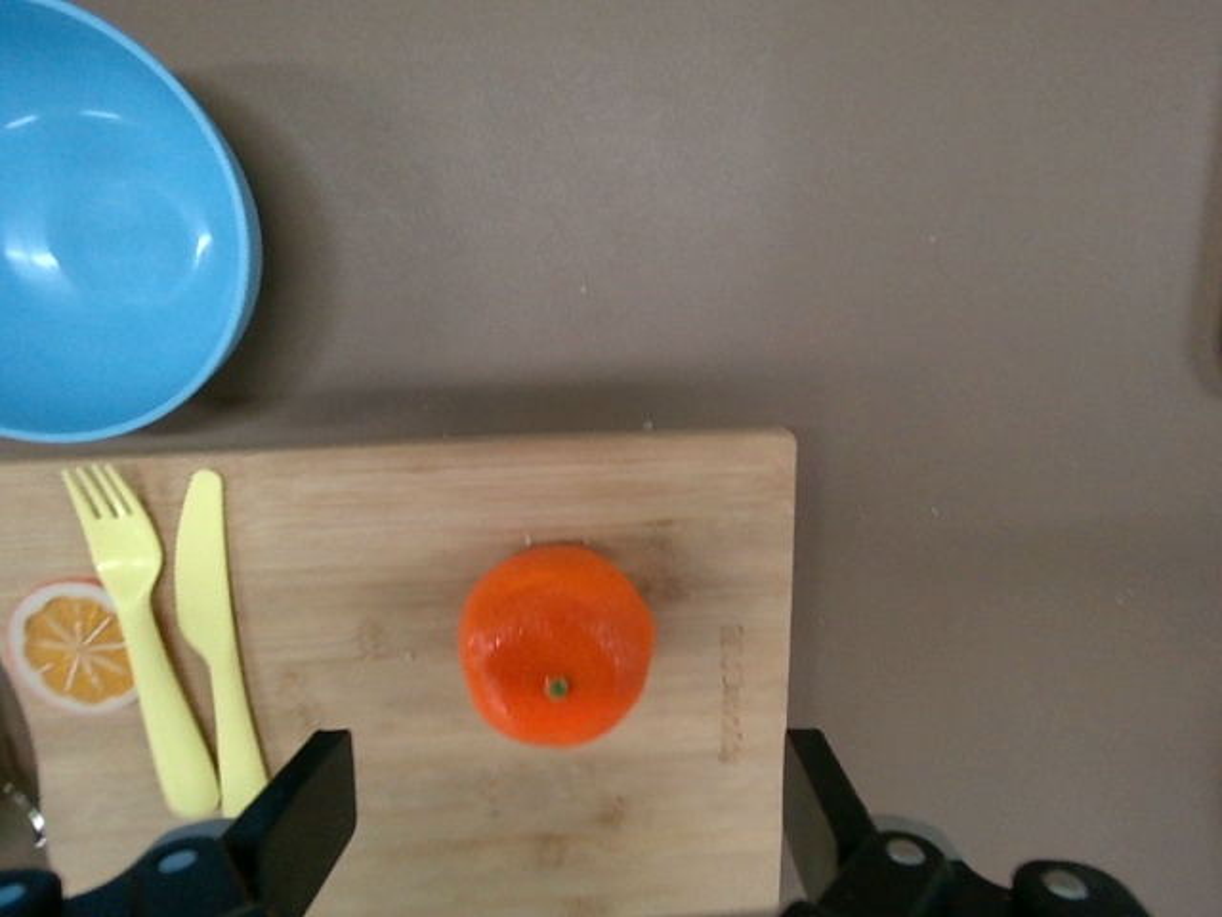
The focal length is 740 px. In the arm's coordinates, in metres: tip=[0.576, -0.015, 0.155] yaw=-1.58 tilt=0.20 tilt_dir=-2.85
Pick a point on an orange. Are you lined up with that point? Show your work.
Orange: at (556, 644)
Where the gripper would land: (570, 522)
Gap right in the image ≈ -0.006 m
Gap up in the image ≈ -0.025 m
Image right, in the arm's axes = (cos(yaw), sin(yaw)) = (cos(-1.58), sin(-1.58)) = (-0.009, -1.000)
Image up, in the arm's axes = (-sin(yaw), cos(yaw)) = (1.000, -0.009)
Move = gap right × image right + gap up × image up = -0.006 × (-0.009, -1.000) + (-0.025) × (1.000, -0.009) = (-0.025, 0.006) m
Target = tip + move = (0.576, -0.015) + (-0.025, 0.006) = (0.551, -0.009) m
Length of the move = √((-0.025)² + 0.006²) = 0.026 m
Lined up (within 0.02 m)? 0.026 ≥ 0.02, so no
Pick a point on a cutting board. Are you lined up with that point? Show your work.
Cutting board: at (707, 572)
Where the gripper would land: (570, 522)
Gap right in the image ≈ 0.056 m
Gap up in the image ≈ -0.024 m
Image right, in the arm's axes = (cos(yaw), sin(yaw)) = (cos(-1.58), sin(-1.58)) = (-0.009, -1.000)
Image up, in the arm's axes = (-sin(yaw), cos(yaw)) = (1.000, -0.009)
Move = gap right × image right + gap up × image up = 0.056 × (-0.009, -1.000) + (-0.024) × (1.000, -0.009) = (-0.025, -0.056) m
Target = tip + move = (0.576, -0.015) + (-0.025, -0.056) = (0.551, -0.071) m
Length of the move = √((-0.025)² + (-0.056)²) = 0.061 m
Lined up (within 0.02 m)? 0.061 ≥ 0.02, so no
